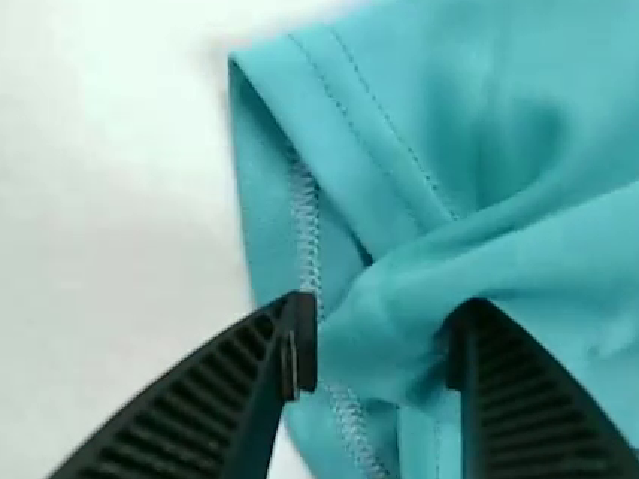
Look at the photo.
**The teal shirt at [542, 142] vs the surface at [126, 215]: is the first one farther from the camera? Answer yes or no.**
No.

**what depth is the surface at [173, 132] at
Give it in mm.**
158 mm.

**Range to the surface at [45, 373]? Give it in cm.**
17.7 cm.

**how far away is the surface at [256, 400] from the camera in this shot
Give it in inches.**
4.1 in.

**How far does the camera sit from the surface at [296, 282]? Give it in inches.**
6.0 in.

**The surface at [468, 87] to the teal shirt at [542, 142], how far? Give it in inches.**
0.7 in.

